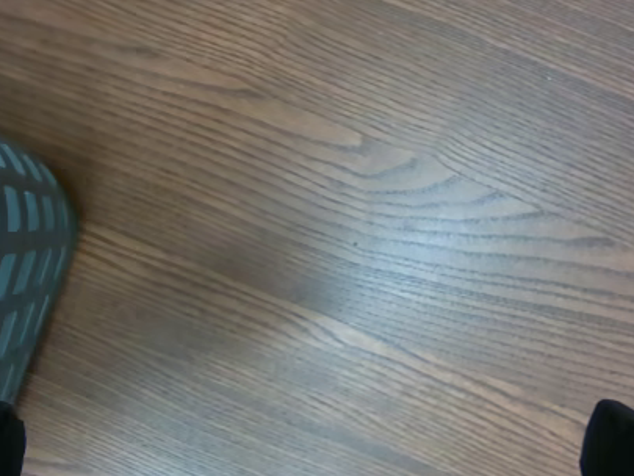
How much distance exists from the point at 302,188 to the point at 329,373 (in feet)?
0.418

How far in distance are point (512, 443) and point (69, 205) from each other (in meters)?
0.340

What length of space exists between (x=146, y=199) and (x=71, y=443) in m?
0.178

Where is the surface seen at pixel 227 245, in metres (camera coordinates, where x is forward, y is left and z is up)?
(0.342, 0.061, -0.005)

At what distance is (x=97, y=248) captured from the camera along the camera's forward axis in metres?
0.337

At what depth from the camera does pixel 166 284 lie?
340mm

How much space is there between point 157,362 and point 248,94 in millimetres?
192

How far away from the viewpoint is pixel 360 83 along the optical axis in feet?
1.130

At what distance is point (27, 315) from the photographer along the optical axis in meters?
0.271

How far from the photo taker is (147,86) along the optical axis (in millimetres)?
336

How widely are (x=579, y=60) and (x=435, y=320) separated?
20.0cm

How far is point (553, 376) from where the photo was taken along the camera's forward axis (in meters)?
0.357

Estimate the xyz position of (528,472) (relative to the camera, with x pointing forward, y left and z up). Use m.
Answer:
(0.358, -0.148, -0.165)

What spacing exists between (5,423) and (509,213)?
33.0cm

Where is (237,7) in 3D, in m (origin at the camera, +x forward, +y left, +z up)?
(0.338, 0.054, 0.153)

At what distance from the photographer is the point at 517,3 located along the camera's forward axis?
34.9cm

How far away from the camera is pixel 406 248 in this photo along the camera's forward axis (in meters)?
0.349

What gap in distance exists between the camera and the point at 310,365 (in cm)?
34.7
